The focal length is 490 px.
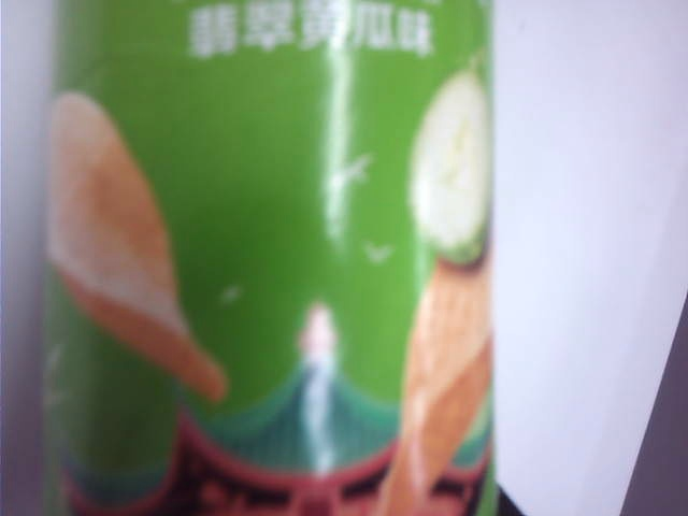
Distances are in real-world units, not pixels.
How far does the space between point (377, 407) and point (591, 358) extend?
0.446ft

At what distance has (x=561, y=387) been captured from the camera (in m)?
0.167

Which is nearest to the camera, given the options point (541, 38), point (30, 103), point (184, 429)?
point (184, 429)

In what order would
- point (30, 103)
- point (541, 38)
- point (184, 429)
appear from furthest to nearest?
1. point (541, 38)
2. point (30, 103)
3. point (184, 429)

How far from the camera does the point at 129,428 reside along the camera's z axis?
62 millimetres

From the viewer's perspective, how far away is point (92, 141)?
62mm

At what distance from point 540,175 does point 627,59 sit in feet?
0.156

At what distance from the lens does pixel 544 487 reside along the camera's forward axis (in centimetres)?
16.6

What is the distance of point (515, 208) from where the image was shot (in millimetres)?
152

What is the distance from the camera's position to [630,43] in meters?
0.156

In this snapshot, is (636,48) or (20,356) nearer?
(20,356)

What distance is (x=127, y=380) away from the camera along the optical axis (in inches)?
2.40

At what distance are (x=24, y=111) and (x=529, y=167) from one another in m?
0.132

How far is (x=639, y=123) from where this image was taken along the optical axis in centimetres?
16.3

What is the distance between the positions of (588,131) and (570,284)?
5.0 centimetres

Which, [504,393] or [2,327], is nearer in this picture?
[2,327]

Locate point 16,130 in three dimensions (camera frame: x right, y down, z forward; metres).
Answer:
(-0.069, -0.026, 0.100)

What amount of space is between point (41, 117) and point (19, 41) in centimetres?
1.6

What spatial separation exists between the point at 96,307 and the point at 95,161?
0.060 ft

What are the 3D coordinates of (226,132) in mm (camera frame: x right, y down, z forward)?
(-15, -15, 56)

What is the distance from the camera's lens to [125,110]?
6.0 cm

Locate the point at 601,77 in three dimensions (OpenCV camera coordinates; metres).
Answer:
(0.078, -0.057, 0.154)

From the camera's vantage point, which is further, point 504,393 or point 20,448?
point 504,393
